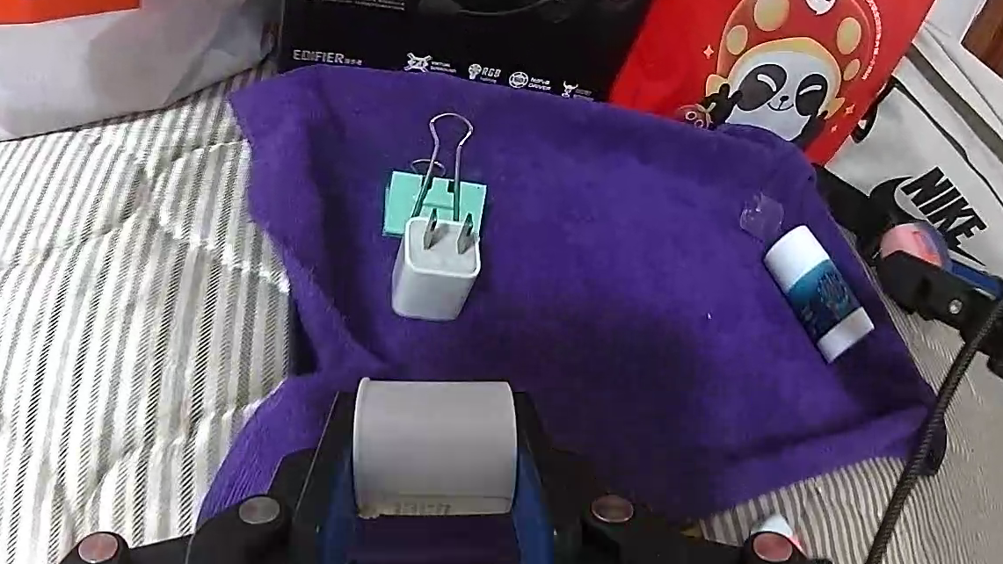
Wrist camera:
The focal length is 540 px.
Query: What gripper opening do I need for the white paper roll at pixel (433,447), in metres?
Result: 0.030 m.
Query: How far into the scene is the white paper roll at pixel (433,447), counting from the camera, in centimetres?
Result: 9.7 cm.
